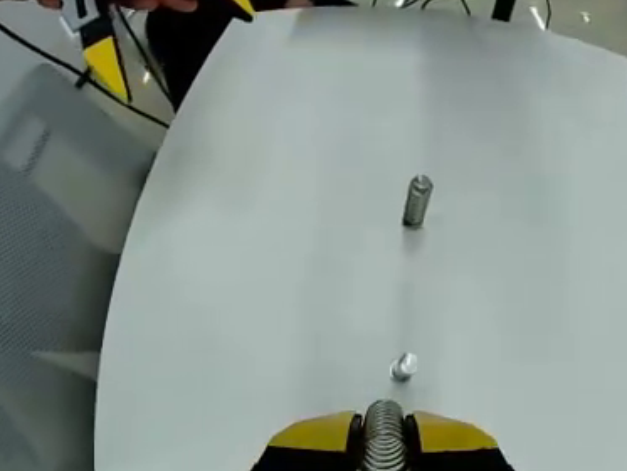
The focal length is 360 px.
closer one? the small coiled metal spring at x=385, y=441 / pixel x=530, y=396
The small coiled metal spring at x=385, y=441.
